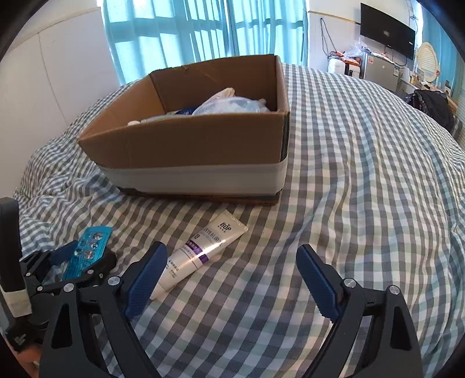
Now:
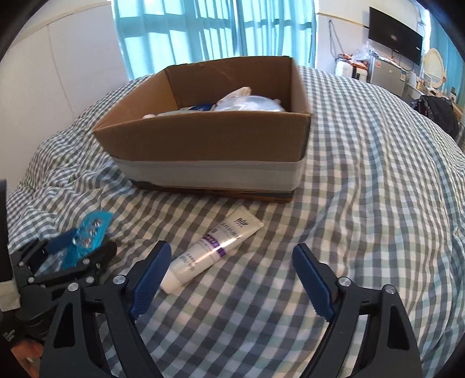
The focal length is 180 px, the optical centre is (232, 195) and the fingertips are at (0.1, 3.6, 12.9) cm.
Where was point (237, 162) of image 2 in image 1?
[216, 167]
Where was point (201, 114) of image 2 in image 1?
[182, 119]
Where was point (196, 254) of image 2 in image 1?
[178, 261]
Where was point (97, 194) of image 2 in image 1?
[87, 202]
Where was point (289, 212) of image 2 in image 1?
[274, 215]
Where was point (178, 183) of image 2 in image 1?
[162, 189]
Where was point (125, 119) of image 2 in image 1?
[110, 127]
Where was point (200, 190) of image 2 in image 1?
[185, 195]
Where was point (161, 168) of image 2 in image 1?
[143, 175]
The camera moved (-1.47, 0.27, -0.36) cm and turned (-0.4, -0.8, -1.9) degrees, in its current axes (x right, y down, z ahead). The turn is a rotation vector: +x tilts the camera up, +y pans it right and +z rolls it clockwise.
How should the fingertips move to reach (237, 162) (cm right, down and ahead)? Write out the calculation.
Match in image 1: (216, 167)
Lens distortion: small
With the camera's turn undone = (216, 167) rotated by (0.4, 0.8, 1.9) degrees = (219, 165)
Parallax in x = 219 − 237 = -18 px
Pixels from centre = 219 − 232 = -13 px
Depth = (focal length × move right − pixels from centre × move ahead) ÷ parallax = (180 × (-1.47) − (-13) × (-0.36)) ÷ (-18) = (-264.6 − 4.68) ÷ (-18) = -269.28 ÷ (-18) = 15.0 cm
Right of the camera = (x − centre x) × depth ÷ focal length = (237 − 232) × 15.0 ÷ 180 = 0.4 cm
Down from the camera = (y − centre y) × depth ÷ focal length = (162 − 195) × 15.0 ÷ 180 = -2.8 cm
Offset = (right, down, depth) − fingertips = (0.4, -2.8, 15.0) − (0.1, 3.6, 12.9) = (0.3, -6.4, 2.1) cm
Between the fingers? no
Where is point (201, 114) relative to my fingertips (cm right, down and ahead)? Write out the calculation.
Match in image 1: (182, 119)
Lens distortion: too large to triangulate
Depth by eye ≈ 11.3 cm
Right of the camera ≈ -2.1 cm
Down from the camera ≈ -5.5 cm
Offset = (right, down, depth) − fingertips = (-2.1, -5.5, 11.3) − (0.1, 3.6, 12.9) = (-2.2, -9.1, -1.6) cm
Between the fingers? no
